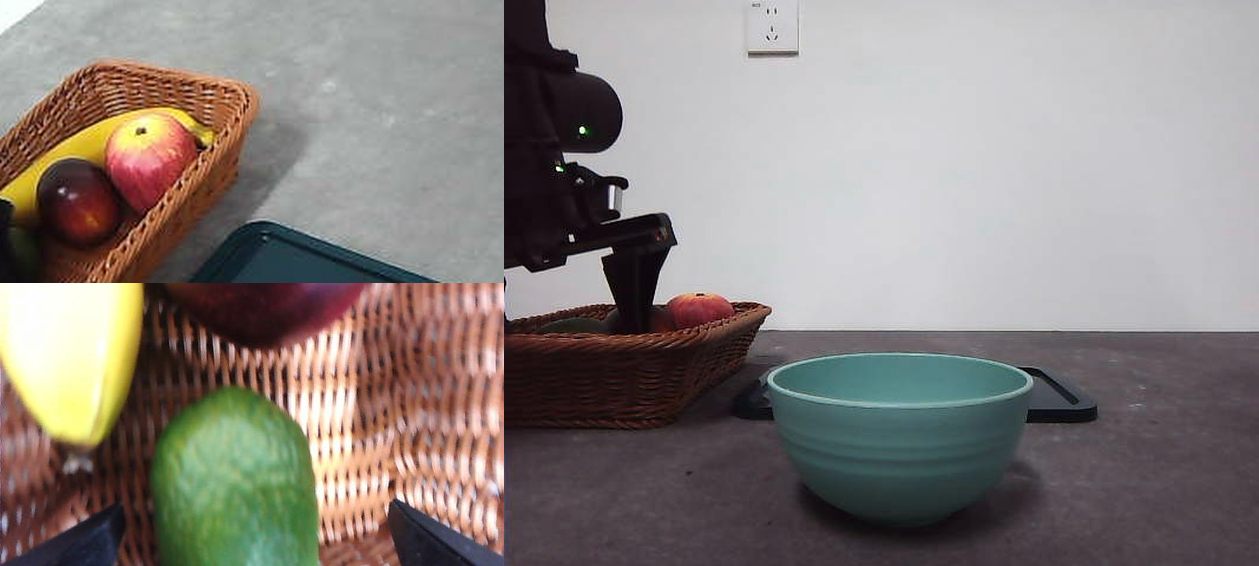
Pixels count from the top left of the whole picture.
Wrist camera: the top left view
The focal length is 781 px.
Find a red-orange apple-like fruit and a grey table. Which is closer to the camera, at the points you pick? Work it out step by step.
Red-orange apple-like fruit: pixel (150, 155), depth ~ 57.8 cm
Grey table: pixel (478, 111), depth ~ 64.2 cm
Depths: 57.8 < 64.2
Closer: red-orange apple-like fruit
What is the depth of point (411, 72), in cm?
69.9
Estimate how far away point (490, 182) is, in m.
0.582
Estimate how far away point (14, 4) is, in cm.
124.8
